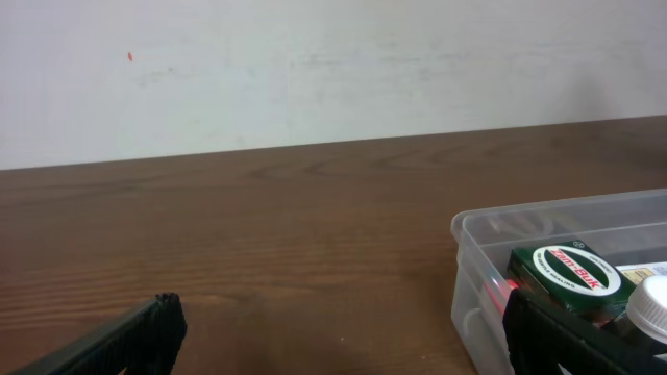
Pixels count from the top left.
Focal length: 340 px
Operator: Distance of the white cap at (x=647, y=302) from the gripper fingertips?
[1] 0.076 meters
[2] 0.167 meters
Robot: 2
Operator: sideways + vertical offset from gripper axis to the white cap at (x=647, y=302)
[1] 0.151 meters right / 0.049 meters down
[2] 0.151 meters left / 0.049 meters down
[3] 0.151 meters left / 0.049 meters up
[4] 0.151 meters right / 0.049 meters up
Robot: 1
